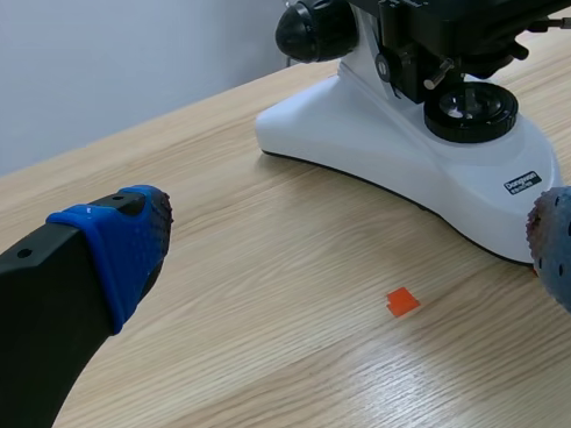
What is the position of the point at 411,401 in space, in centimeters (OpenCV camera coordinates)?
(7.4, 11.1, 26.5)

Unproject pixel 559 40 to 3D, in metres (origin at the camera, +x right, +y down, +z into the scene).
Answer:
(0.322, -0.204, 0.512)

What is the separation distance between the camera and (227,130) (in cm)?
52.8

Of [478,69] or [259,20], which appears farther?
[259,20]

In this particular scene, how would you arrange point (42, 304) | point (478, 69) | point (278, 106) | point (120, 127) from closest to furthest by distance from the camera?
1. point (42, 304)
2. point (478, 69)
3. point (278, 106)
4. point (120, 127)

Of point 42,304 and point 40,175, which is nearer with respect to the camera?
point 42,304

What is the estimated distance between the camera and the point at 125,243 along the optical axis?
9.9 cm

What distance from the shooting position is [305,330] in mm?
317

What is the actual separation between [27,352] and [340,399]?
23.4 centimetres

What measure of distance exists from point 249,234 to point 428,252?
0.495 feet

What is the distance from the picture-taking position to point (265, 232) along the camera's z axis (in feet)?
1.299

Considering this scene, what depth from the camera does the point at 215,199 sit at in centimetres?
44.4

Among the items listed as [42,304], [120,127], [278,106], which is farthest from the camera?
[120,127]

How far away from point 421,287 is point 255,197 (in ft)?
0.595

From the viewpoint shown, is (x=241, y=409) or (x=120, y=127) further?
(x=120, y=127)

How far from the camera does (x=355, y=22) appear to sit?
35.2 centimetres

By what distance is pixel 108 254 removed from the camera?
0.093 meters

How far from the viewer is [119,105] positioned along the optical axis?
1431mm

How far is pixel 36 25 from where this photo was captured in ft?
4.087

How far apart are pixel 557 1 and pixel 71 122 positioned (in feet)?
4.634

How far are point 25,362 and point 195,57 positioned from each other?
60.40 inches

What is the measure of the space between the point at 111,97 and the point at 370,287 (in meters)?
1.297

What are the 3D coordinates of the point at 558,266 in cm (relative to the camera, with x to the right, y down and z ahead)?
(6.1, 1.2, 9.7)
